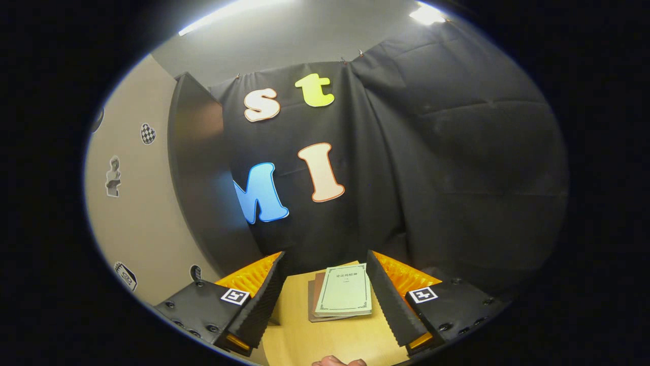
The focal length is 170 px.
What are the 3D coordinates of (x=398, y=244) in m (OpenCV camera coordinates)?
(0.374, 0.334, 0.728)

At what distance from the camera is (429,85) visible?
16.77 inches

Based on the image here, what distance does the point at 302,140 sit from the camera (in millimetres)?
785

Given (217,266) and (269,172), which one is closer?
(217,266)

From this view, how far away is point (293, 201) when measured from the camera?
766 mm

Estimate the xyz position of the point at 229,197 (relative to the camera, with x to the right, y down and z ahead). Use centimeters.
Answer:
(-33.1, 4.3, 48.8)

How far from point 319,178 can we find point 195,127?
1.948 feet

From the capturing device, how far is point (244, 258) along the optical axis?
0.43m

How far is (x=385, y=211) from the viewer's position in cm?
75.1

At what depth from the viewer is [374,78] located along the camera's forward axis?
26.45 inches

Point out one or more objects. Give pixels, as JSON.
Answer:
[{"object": "wooden table", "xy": [325, 340]}]

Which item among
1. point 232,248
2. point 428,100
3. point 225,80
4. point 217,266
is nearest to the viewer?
point 217,266

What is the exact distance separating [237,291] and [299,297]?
629mm

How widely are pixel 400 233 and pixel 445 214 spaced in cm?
28.1

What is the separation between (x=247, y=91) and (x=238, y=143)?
1.276 feet

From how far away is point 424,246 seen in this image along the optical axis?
0.58m

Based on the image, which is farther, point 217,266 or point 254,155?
point 254,155

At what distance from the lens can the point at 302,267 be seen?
0.77 metres
